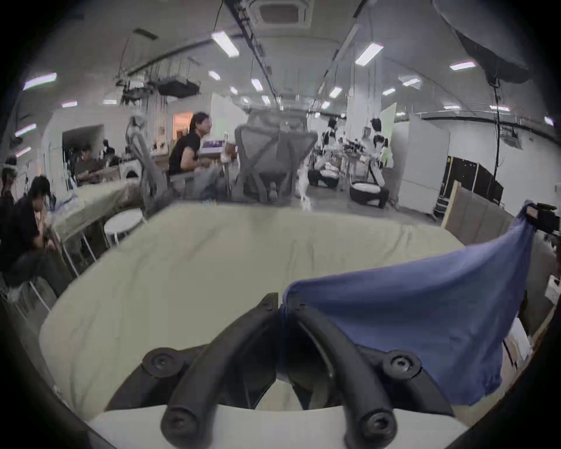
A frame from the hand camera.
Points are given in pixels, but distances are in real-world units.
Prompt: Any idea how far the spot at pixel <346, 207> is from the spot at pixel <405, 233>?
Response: 174.5 cm

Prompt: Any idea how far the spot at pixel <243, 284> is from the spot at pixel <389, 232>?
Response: 78.6 cm

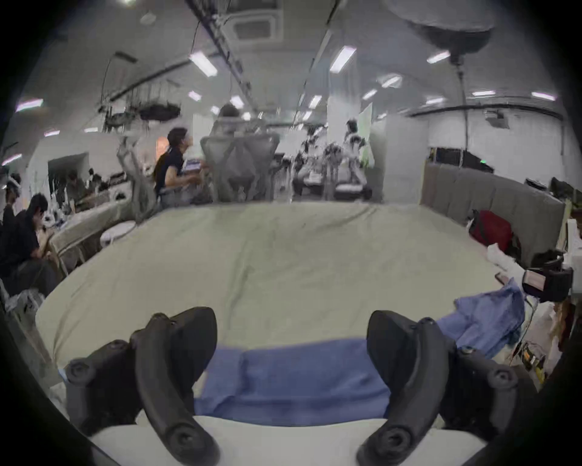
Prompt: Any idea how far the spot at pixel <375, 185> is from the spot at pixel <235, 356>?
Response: 370.9 cm

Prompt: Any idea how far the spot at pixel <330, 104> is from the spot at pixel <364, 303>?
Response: 639.2 cm

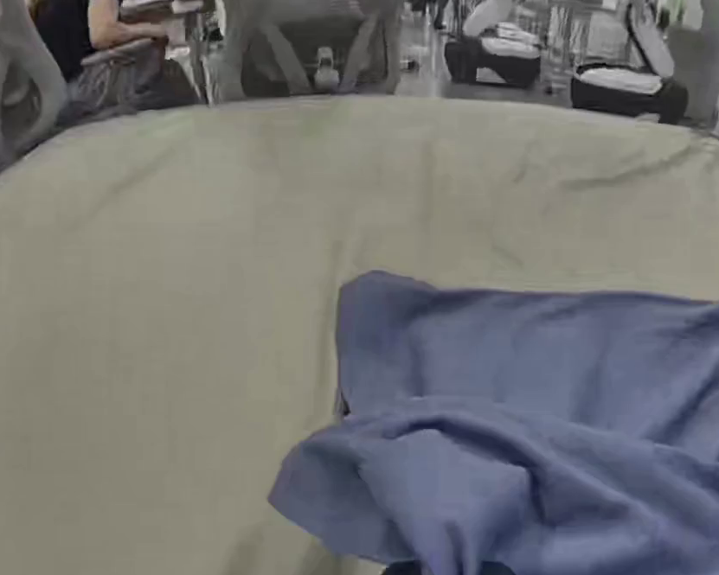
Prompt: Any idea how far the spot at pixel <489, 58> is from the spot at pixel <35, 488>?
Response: 365.4 cm

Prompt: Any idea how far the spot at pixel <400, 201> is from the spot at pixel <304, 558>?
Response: 40.8 cm

